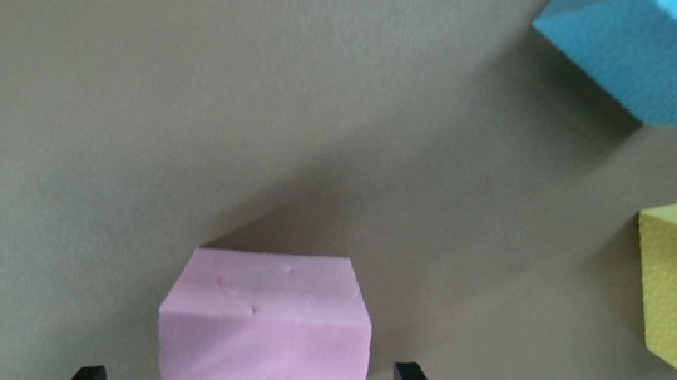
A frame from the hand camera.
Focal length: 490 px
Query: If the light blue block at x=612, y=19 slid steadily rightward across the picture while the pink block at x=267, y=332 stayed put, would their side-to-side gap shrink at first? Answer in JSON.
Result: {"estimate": "no"}
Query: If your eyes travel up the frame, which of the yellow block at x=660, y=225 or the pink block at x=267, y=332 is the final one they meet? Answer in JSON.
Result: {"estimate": "the yellow block"}
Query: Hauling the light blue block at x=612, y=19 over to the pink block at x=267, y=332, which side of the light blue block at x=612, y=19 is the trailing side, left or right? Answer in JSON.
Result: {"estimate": "right"}
